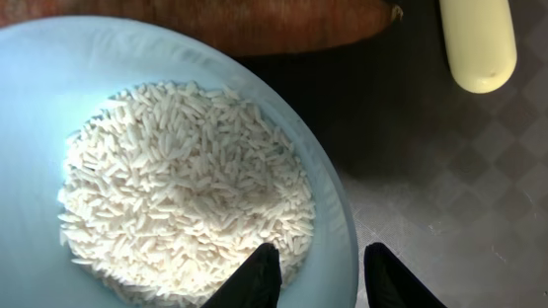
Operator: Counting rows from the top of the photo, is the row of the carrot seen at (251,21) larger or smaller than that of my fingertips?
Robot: Smaller.
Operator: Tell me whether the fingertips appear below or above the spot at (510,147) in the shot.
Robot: Below.
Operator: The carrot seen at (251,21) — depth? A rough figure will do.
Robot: 4 inches.
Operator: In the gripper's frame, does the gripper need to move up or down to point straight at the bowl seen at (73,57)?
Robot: Up.
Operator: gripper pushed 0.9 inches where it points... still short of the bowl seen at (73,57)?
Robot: Nope.
